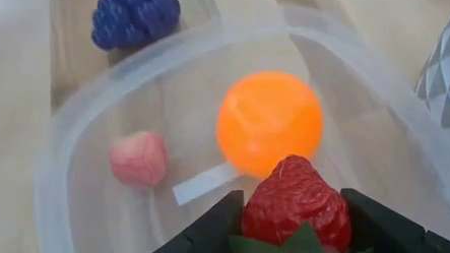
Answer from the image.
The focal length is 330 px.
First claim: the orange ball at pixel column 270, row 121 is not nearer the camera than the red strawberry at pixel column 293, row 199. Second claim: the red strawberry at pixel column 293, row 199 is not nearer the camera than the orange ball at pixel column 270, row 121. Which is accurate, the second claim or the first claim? The first claim.
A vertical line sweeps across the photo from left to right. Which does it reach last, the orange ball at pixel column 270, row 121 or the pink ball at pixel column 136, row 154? The orange ball.
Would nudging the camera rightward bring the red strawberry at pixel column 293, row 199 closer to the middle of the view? Yes.
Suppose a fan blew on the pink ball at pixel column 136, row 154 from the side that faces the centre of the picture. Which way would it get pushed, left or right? Left.
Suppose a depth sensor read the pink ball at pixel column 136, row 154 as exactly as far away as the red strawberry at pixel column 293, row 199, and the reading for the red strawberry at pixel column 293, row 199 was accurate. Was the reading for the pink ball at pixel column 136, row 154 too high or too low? Too low.
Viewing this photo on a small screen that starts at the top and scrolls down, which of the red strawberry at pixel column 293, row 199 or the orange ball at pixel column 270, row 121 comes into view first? The orange ball.
